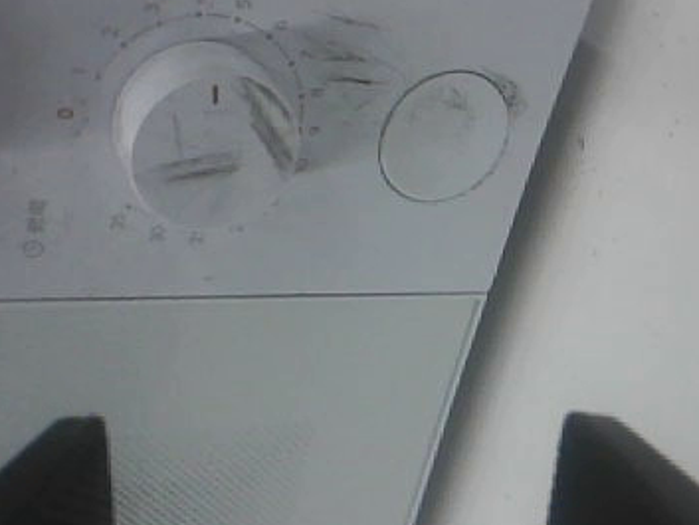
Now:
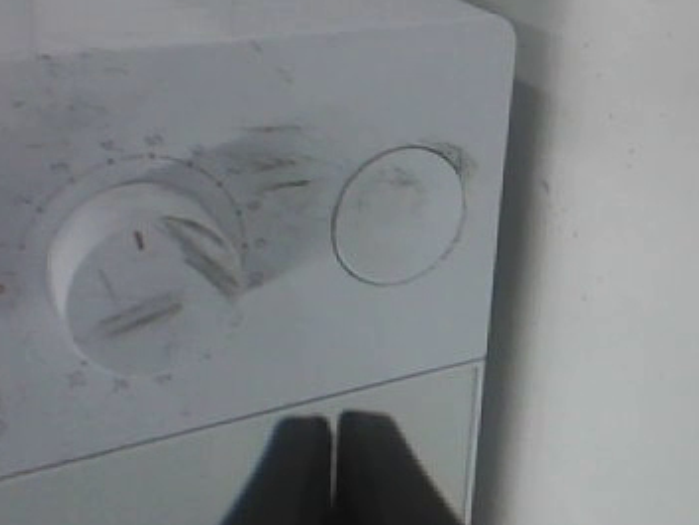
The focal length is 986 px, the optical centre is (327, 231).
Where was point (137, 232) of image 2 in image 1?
[215, 86]
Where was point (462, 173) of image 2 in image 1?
[511, 109]
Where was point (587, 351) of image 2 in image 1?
[586, 304]
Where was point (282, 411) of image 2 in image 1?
[293, 298]
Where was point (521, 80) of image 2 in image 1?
[584, 35]
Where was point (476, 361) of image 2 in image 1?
[478, 294]
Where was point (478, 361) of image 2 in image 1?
[480, 294]
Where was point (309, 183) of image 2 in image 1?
[372, 84]
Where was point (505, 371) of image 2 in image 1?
[498, 313]
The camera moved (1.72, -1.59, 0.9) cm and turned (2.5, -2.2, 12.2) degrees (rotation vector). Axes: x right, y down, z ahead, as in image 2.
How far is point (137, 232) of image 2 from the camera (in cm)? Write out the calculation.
Match in image 1: (215, 86)
Lens distortion: small
With the camera's turn undone = (215, 86) rotated by (-2.5, 2.2, -12.2) degrees = (230, 153)
Parallax in x = 230 − 137 = 93 px
Pixels from centre = 230 − 327 = -97 px
Depth = (focal length × move right − pixels from centre × move ahead) ÷ parallax = (986 × 1.72 − (-97) × 0.9) ÷ 93 = (1695.92 − (-87.3)) ÷ 93 = 1783.22 ÷ 93 = 19.2 cm
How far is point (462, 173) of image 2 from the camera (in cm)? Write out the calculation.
Match in image 1: (511, 109)
Lens distortion: small
With the camera's turn undone = (511, 109) rotated by (-2.5, 2.2, -12.2) degrees = (524, 111)
Parallax in x = 524 − 462 = 62 px
Pixels from centre = 524 − 327 = 197 px
Depth = (focal length × move right − pixels from centre × move ahead) ÷ parallax = (986 × 1.72 − 197 × 0.9) ÷ 62 = (1695.92 − 177.3) ÷ 62 = 1518.62 ÷ 62 = 24.5 cm
